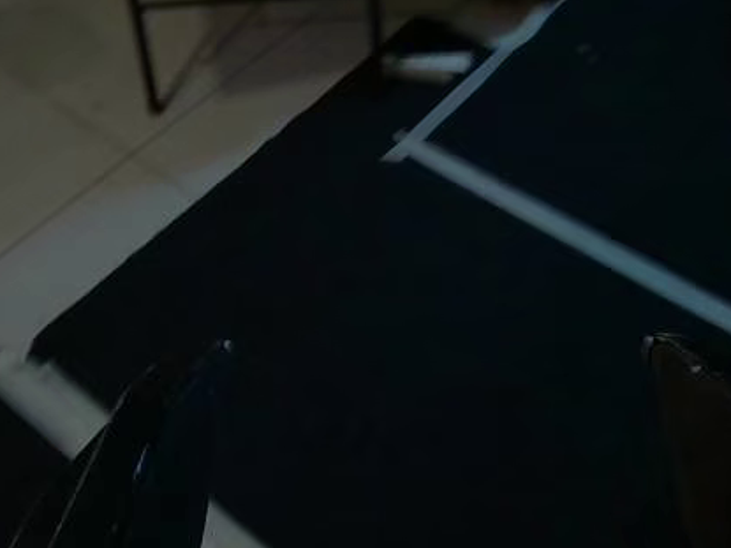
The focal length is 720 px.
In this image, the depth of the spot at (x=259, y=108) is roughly 117.1 cm.
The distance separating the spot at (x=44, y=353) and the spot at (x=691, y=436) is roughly 98.0 cm.
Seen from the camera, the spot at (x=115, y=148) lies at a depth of 115.9 cm.
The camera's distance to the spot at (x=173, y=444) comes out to 8.8 cm.
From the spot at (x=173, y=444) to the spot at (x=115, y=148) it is 115.9 cm.
